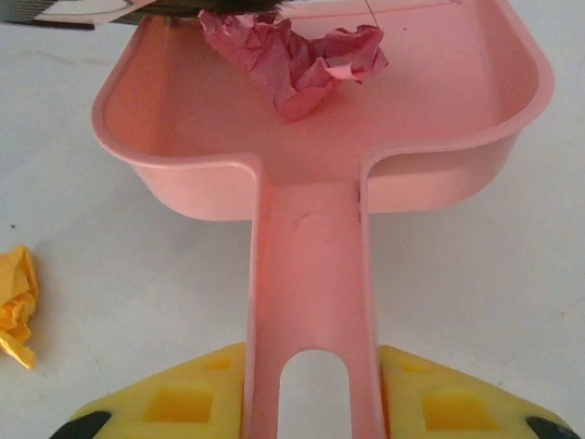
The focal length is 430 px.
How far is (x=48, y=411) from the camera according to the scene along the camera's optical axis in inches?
7.67

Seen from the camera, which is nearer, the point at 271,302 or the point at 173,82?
the point at 271,302

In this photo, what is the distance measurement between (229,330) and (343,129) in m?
0.111

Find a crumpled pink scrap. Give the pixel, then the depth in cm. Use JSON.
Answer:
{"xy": [296, 58], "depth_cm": 15.8}

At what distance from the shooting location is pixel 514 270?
0.674 ft

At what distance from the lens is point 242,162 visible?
0.342ft

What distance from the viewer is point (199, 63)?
0.561 feet

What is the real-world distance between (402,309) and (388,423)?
13.6 cm

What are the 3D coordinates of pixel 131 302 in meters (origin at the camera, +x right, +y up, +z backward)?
(-0.079, -0.041, -0.215)

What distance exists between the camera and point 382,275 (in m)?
0.210

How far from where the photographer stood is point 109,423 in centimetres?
6.5

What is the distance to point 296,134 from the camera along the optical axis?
15.3cm

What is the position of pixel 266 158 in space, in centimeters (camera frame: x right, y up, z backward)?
(-0.9, 2.1, -15.0)

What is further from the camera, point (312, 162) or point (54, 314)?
point (54, 314)

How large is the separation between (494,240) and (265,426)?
0.177 meters

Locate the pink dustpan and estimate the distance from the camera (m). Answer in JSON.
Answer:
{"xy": [323, 188], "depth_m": 0.105}

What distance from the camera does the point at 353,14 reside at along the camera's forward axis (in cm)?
18.2

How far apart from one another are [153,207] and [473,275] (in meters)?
0.172
